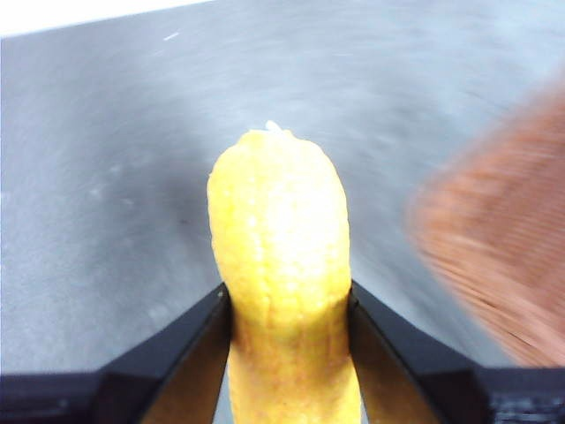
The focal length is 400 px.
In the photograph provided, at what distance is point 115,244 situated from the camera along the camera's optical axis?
1.228 feet

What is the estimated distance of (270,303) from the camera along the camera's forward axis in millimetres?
119

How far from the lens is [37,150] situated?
0.40m

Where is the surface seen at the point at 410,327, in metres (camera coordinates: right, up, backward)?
(0.032, -0.031, -0.107)

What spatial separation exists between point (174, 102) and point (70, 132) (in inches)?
4.39

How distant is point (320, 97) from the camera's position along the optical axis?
1.637ft

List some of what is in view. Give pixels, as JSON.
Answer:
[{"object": "basket", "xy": [503, 239]}]

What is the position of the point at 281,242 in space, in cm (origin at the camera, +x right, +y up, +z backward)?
(-0.2, -0.8, -11.3)

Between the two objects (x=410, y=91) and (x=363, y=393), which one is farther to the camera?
(x=410, y=91)

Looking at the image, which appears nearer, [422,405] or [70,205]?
[422,405]

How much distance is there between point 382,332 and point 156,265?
0.986 ft

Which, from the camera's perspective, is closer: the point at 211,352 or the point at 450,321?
the point at 211,352

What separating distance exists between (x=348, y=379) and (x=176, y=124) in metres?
0.37

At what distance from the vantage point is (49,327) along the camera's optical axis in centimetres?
33.5

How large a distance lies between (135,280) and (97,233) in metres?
0.06

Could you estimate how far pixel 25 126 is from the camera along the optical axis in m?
0.41

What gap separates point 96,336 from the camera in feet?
1.11

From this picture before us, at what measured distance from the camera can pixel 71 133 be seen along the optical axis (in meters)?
0.41
